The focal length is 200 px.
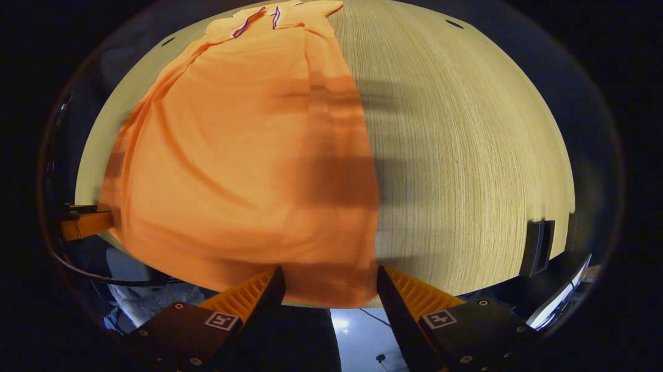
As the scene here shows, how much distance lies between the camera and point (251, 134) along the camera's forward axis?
0.156 m

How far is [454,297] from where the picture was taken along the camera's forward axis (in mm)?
82

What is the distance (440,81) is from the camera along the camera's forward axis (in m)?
0.180

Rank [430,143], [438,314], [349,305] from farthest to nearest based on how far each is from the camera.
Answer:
[430,143] > [349,305] > [438,314]

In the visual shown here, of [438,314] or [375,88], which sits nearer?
[438,314]

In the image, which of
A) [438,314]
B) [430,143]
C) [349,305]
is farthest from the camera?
[430,143]

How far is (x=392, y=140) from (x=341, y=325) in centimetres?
107.6

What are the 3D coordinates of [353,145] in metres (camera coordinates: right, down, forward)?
(0.018, -0.038, 0.157)

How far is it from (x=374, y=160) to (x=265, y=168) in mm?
88

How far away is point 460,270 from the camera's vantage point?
0.136 metres

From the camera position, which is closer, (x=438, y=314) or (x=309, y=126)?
(x=438, y=314)

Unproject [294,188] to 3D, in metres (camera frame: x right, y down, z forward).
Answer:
(-0.028, 0.002, 0.149)

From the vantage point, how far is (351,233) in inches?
5.55

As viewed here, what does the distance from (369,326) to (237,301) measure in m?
1.090

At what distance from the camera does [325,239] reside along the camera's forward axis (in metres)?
0.140

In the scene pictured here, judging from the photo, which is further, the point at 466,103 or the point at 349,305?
the point at 466,103

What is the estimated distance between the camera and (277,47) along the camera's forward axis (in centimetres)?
18.3

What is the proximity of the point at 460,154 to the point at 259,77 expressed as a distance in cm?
22.5

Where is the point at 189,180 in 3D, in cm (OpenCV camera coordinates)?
(-13.1, -0.7, 14.7)

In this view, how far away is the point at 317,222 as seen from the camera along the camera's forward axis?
14.3 cm

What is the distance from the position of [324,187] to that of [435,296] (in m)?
0.118

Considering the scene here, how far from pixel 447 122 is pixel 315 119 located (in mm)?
133

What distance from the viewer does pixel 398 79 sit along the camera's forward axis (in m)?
0.178
